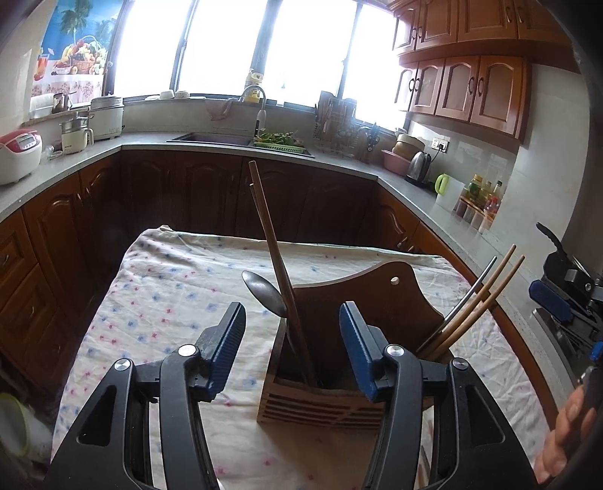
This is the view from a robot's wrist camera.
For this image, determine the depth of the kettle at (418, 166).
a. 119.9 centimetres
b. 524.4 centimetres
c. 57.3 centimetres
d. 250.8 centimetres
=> a. 119.9 centimetres
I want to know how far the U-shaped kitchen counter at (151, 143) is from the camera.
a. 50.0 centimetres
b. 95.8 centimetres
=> b. 95.8 centimetres
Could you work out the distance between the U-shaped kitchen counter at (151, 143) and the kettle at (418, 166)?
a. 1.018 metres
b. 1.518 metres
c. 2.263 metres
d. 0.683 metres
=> b. 1.518 metres
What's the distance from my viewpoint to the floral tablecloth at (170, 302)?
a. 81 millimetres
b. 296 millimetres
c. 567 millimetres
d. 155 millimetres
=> b. 296 millimetres
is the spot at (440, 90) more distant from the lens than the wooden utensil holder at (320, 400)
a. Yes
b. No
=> a. Yes
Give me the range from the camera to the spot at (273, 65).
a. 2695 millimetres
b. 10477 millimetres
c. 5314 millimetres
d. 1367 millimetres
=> d. 1367 millimetres
